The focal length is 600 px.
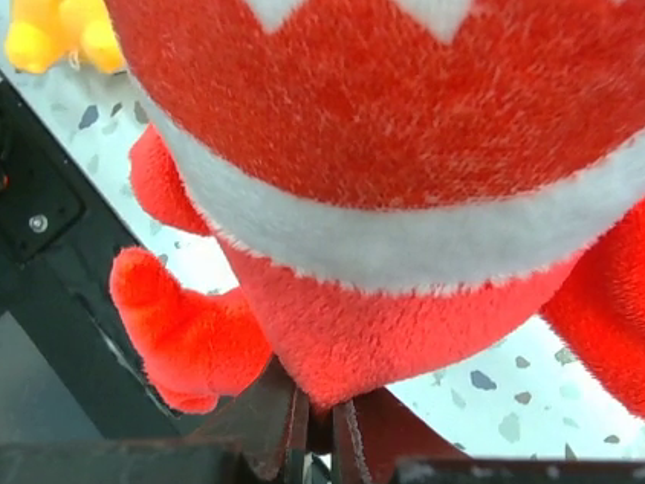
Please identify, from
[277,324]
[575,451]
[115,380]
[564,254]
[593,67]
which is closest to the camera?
[593,67]

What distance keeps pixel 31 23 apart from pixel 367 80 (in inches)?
16.84

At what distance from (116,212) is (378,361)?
0.413m

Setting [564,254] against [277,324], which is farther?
[277,324]

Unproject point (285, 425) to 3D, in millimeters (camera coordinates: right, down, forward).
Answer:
(-5, 26, 84)

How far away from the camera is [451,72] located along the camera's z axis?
0.171 ft

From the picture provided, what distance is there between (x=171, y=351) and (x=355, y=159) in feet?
0.341

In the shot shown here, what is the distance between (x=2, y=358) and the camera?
0.457 meters

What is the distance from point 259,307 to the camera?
9.5 centimetres

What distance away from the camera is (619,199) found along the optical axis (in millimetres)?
64

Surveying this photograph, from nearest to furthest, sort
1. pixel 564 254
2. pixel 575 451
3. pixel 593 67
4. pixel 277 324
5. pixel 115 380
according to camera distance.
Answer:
pixel 593 67 < pixel 564 254 < pixel 277 324 < pixel 575 451 < pixel 115 380

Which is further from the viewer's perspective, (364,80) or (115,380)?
(115,380)

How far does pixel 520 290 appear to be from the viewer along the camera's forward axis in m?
0.078

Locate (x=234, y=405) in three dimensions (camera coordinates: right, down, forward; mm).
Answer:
(-14, 26, 93)

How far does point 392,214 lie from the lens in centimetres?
6.6

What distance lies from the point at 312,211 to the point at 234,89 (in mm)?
16

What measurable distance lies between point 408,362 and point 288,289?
0.070ft

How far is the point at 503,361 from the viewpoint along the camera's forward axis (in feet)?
1.369

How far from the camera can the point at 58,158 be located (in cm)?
47.2

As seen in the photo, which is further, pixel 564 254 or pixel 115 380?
pixel 115 380

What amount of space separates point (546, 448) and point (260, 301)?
38.0 centimetres

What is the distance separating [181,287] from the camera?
15.3 cm

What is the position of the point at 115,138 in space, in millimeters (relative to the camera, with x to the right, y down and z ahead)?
(-161, -80, 470)
